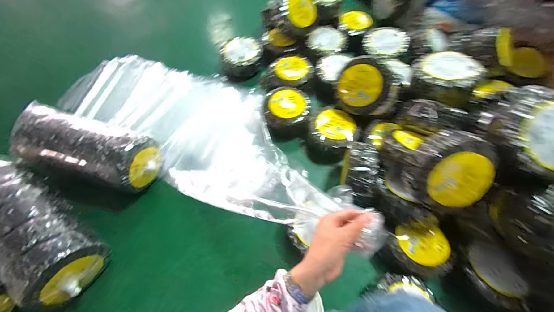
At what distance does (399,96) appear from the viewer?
882 mm

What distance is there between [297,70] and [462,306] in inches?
40.88

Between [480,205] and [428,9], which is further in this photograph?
[428,9]

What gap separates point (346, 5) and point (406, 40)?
0.504 metres

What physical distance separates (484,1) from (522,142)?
112.1 centimetres

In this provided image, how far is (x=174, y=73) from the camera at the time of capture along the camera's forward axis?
1160 mm

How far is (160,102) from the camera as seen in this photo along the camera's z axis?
3.649ft

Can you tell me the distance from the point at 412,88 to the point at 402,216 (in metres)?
0.483

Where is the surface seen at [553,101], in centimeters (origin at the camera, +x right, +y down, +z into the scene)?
(63.2, -12.5, 53.3)

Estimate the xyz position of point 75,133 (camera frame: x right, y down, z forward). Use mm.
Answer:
(-653, -74, 758)

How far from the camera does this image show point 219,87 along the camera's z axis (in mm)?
1114

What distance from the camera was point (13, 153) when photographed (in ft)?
2.548

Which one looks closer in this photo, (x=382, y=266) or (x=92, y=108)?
(x=382, y=266)

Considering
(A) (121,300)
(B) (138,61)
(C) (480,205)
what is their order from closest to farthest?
(C) (480,205) < (A) (121,300) < (B) (138,61)

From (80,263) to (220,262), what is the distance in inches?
15.21

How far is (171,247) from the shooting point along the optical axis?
2.664ft

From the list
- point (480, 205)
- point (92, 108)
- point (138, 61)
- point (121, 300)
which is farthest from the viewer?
point (138, 61)

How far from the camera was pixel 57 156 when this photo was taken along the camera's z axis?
0.740m

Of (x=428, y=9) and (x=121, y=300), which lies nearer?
(x=121, y=300)

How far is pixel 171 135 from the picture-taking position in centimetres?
102.4

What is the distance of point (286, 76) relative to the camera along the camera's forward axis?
107.5 cm

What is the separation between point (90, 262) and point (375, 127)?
1.038 meters

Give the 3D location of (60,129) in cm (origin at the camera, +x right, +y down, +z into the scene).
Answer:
(-71.7, -8.7, 77.3)
